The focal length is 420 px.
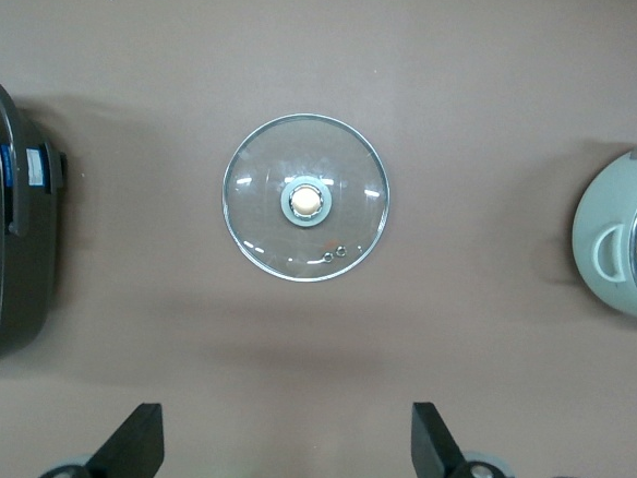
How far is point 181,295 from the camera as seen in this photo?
62.6cm

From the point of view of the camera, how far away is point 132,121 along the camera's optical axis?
0.598m

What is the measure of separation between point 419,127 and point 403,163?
55 mm

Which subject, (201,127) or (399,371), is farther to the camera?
(399,371)

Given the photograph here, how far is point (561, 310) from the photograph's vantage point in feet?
2.096

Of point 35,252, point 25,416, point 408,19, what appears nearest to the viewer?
point 35,252

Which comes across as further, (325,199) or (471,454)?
(471,454)

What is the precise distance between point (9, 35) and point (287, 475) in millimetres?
760

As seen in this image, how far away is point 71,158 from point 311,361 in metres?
0.459

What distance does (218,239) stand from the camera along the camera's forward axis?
2.027ft

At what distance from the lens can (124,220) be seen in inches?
24.12

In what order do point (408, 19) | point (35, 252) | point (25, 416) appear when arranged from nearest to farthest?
point (35, 252), point (408, 19), point (25, 416)

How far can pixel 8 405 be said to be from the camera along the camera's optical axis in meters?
0.640

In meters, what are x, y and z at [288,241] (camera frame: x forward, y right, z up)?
(0.620, -0.044, -0.004)

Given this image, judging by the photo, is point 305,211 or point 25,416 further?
point 25,416

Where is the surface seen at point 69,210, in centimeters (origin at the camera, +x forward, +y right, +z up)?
(61.0, -36.3, 4.2)

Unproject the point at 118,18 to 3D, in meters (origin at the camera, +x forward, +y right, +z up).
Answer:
(0.583, -0.275, 0.303)

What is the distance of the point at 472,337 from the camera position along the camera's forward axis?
0.641m

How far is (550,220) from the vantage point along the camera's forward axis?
623 mm

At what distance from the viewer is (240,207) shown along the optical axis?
613 mm

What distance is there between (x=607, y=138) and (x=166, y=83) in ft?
2.075

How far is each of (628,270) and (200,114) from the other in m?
0.590

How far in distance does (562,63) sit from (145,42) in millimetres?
582
